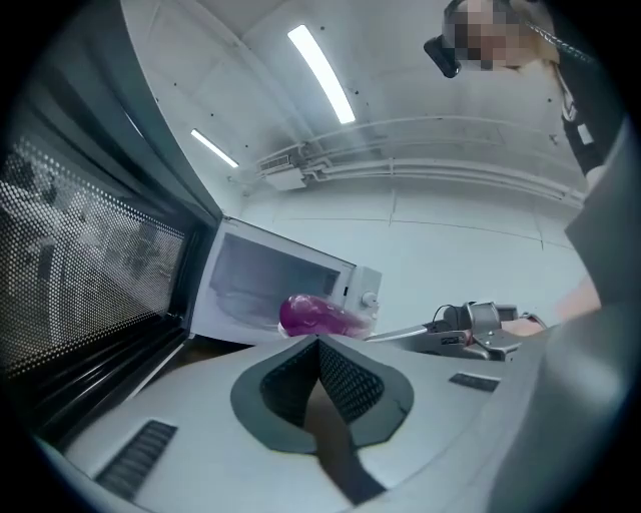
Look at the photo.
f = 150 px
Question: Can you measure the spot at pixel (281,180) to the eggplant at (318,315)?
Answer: Around 339 centimeters, point to point.

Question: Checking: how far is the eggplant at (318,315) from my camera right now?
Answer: 13 centimeters or so.

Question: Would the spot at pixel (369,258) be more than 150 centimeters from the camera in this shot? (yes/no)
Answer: yes

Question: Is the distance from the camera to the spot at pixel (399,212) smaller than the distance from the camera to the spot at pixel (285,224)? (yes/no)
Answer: yes

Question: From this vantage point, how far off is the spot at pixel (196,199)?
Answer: Approximately 15 centimeters.

